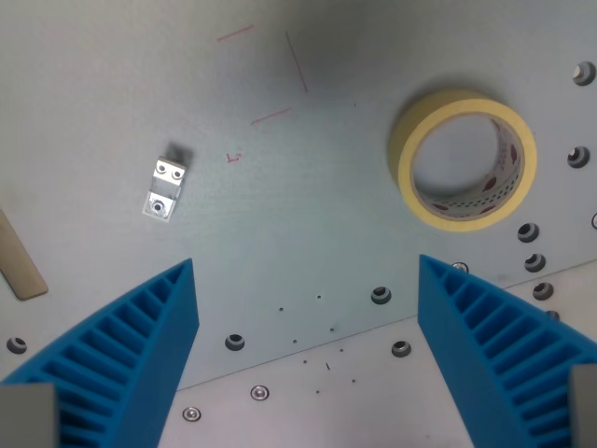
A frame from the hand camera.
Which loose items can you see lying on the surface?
Tape roll, small metal bracket, flat brown strip
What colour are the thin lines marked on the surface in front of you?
Red
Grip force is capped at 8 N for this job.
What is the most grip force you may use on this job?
I may use at most 8 N of grip force.
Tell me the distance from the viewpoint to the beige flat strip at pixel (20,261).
Around 47.8 cm.
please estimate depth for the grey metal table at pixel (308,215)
Around 47.0 cm.
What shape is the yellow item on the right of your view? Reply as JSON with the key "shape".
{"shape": "ring"}
